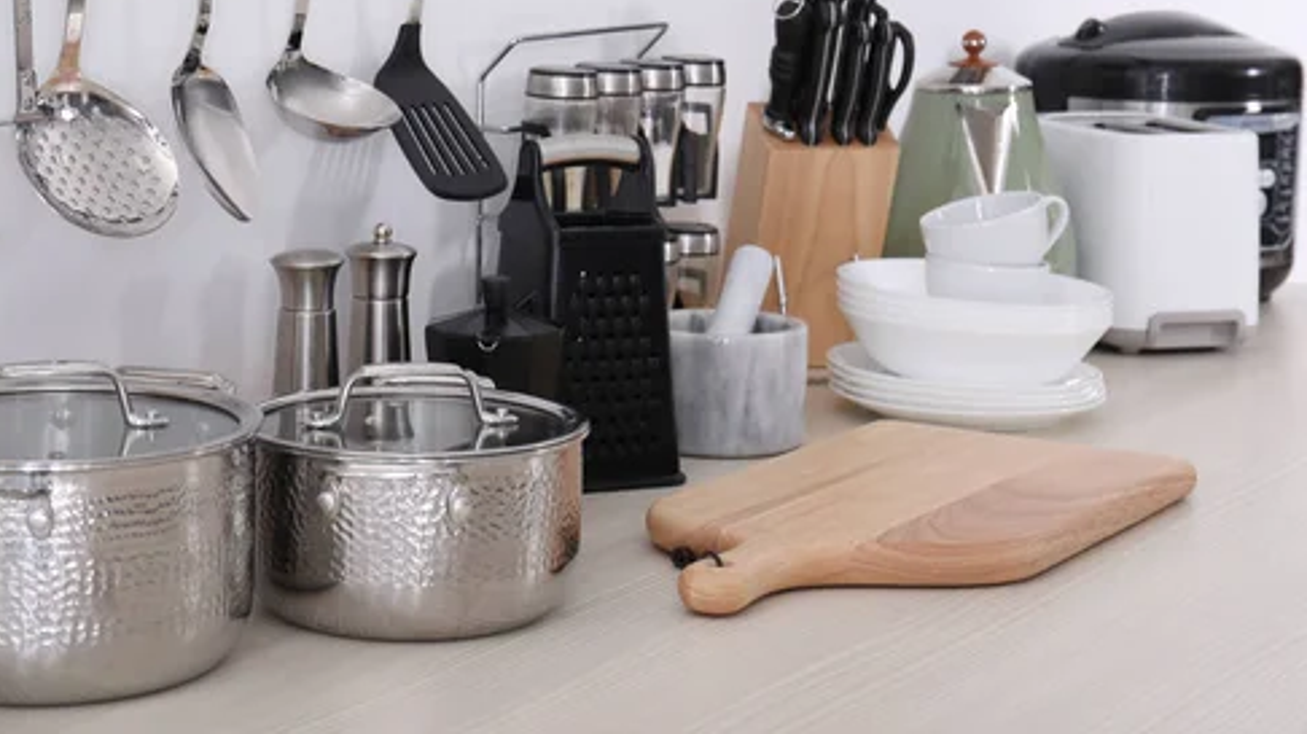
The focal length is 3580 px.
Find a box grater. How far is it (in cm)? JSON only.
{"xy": [601, 305], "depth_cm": 233.8}
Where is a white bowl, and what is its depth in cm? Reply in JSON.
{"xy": [961, 313], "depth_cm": 251.9}
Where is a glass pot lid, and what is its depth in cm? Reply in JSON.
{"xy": [52, 420], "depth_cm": 200.8}
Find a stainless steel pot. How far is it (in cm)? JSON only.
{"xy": [47, 536], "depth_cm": 186.4}
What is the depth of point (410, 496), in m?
1.985
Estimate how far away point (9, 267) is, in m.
2.200
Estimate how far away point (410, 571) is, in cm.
199.9
